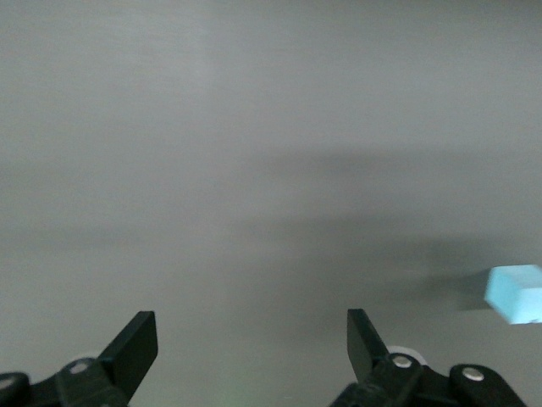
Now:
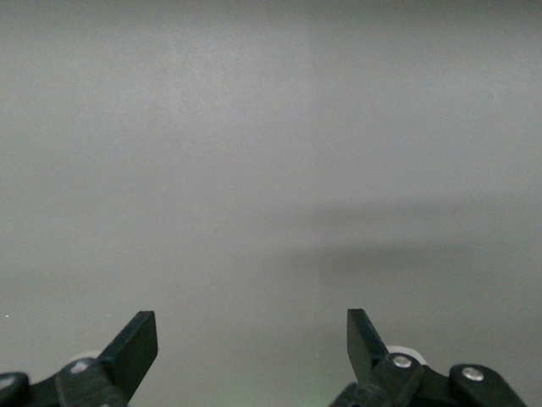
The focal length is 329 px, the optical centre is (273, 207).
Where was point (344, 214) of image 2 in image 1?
[252, 228]
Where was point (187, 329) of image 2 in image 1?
[76, 347]
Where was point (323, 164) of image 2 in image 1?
[225, 170]
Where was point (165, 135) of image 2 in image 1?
[22, 124]
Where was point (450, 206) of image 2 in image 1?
[377, 224]
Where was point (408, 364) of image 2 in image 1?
on the gripper
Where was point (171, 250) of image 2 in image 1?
[47, 262]
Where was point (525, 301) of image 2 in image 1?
[453, 326]
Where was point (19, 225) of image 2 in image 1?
out of view
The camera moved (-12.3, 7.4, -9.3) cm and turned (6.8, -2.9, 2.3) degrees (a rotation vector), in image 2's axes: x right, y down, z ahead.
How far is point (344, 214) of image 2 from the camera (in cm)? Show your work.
Same point in image 1: (252, 228)
Lens distortion: small
With the camera's turn undone = (252, 228) rotated by (-6.8, 2.9, -2.3) degrees = (270, 268)
Disparity in x = 270 - 344 = -74 px
Pixels from centre = 270 - 273 = -3 px
Depth = (focal length * move right - pixels from centre * move ahead) / disparity = (329 * (-12.3) - (-3) * (-9.3)) / (-74) = (-4046.7 - 27.9) / (-74) = -4074.6 / (-74) = 55.1 cm
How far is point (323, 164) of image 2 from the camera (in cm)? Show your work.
Same point in image 1: (225, 170)
Lens distortion: small
With the camera's turn undone = (225, 170) rotated by (-6.8, 2.9, -2.3) degrees = (241, 211)
Disparity in x = 241 - 323 = -82 px
Pixels from centre = 241 - 273 = -32 px
Depth = (focal length * move right - pixels from centre * move ahead) / disparity = (329 * (-12.3) - (-32) * (-9.3)) / (-82) = (-4046.7 - 297.6) / (-82) = -4344.3 / (-82) = 53.0 cm
